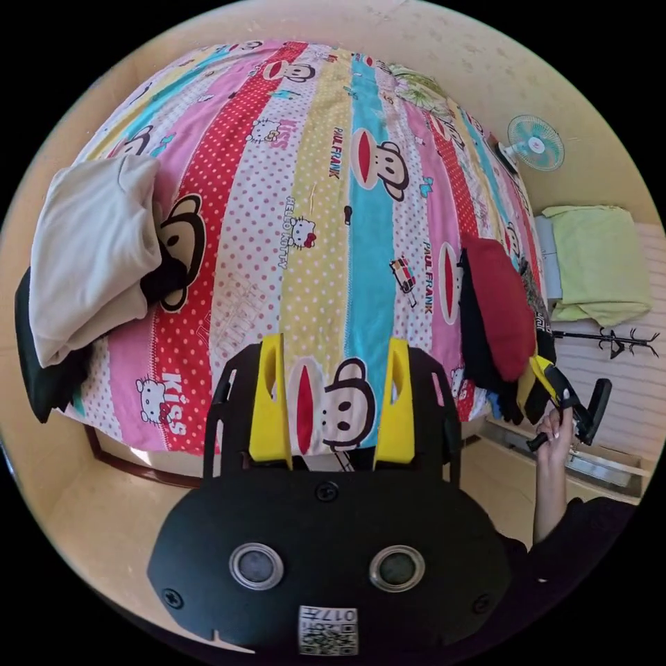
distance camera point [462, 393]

42.5 cm

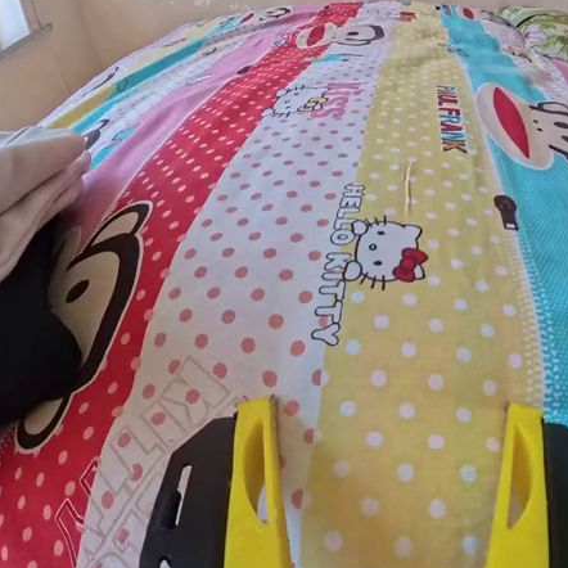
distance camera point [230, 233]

23.8 cm

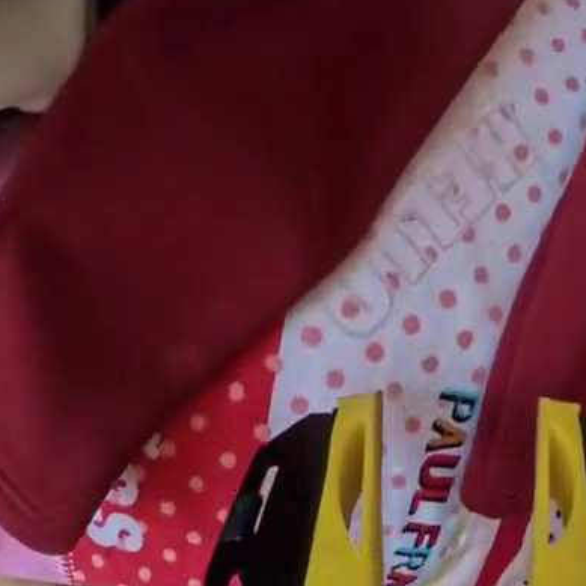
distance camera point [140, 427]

16.3 cm

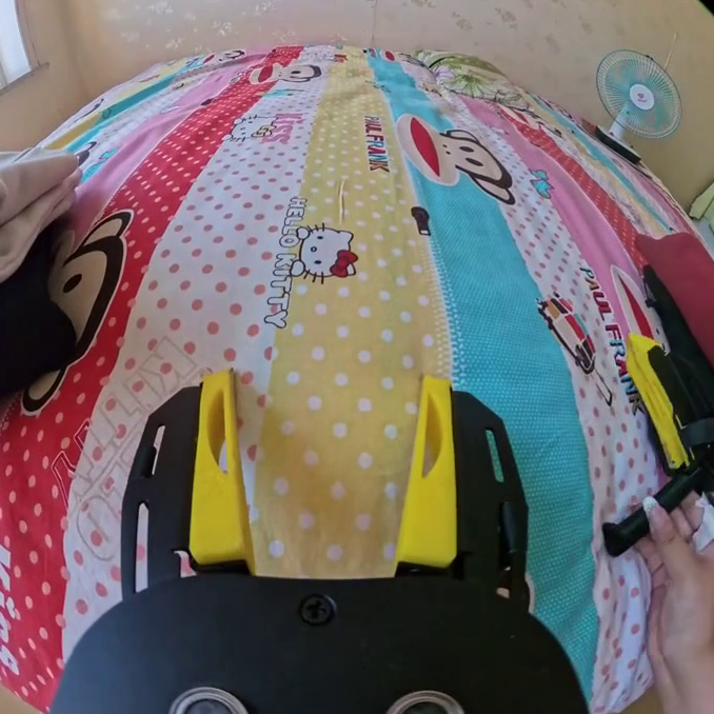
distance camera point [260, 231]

20.3 cm

